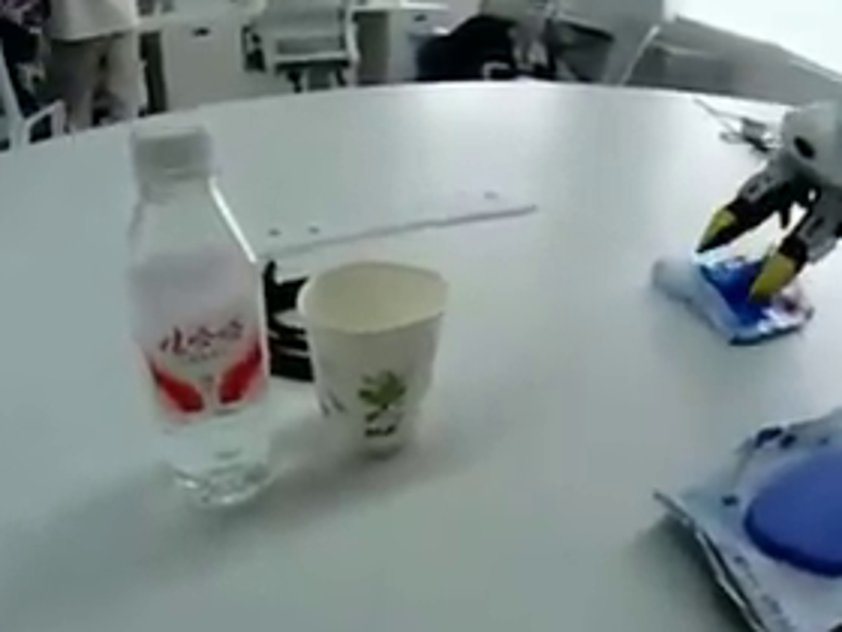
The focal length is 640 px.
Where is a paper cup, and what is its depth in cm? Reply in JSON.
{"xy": [368, 350], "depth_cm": 28.1}
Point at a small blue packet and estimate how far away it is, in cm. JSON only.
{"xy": [717, 281], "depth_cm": 43.2}
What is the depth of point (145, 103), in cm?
262.9
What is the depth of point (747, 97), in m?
1.969
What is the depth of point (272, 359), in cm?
38.0
